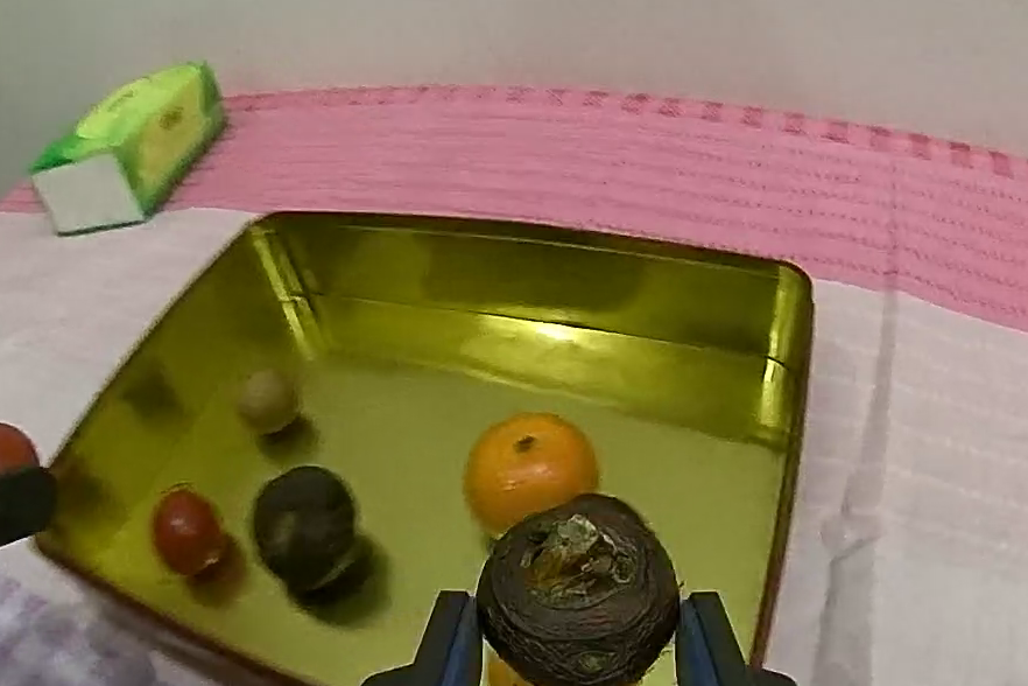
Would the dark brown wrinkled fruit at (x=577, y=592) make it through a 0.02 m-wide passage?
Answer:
No.
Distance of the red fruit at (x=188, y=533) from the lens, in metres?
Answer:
0.213 m.
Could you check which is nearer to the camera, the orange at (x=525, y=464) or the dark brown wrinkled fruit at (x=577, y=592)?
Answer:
The dark brown wrinkled fruit.
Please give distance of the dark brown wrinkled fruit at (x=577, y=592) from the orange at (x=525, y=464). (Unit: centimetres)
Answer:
9.7 cm.
